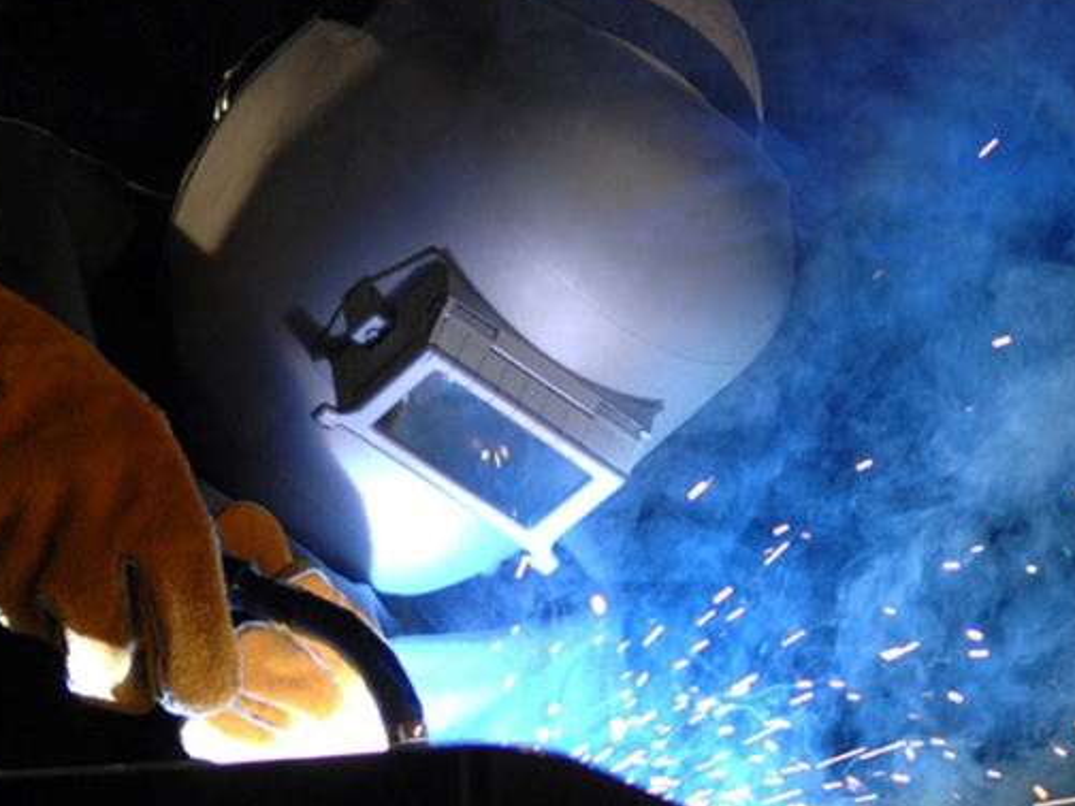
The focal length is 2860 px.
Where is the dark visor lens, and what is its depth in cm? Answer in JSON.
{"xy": [483, 448], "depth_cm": 139.1}
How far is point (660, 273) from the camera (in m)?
1.363
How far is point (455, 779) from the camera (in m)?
0.795
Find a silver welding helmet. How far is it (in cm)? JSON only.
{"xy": [474, 246], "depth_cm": 136.1}
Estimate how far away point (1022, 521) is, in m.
1.627
